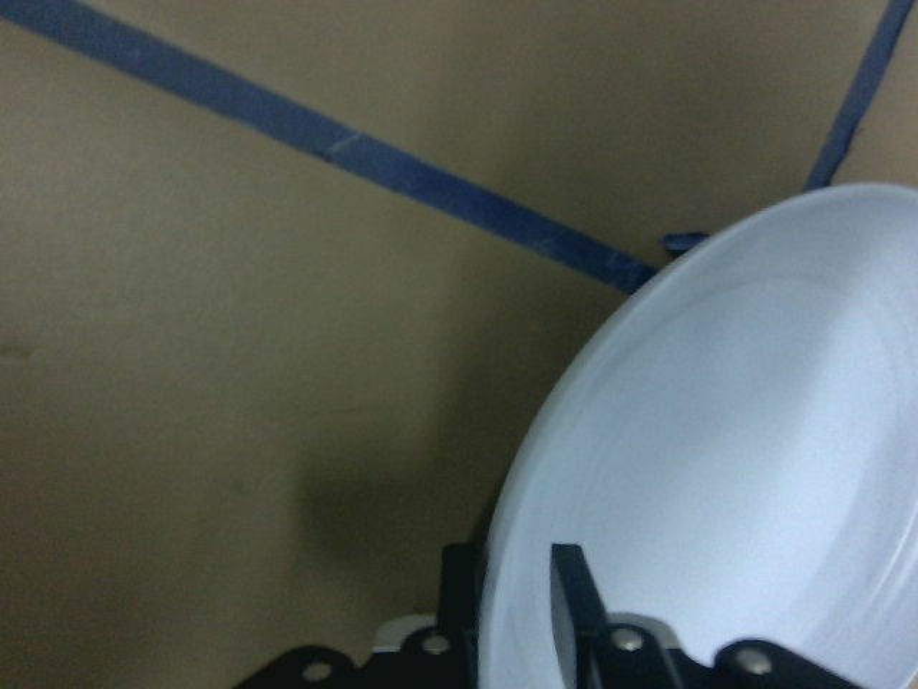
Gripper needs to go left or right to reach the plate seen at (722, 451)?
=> Confirmed: right.
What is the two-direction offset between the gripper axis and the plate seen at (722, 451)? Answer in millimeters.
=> Shift 65 millimeters right and 22 millimeters up.
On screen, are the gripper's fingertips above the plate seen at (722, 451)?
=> No.
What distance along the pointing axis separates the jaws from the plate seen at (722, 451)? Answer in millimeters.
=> 40 millimeters.
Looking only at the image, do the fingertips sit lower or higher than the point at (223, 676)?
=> The fingertips are higher in the image.
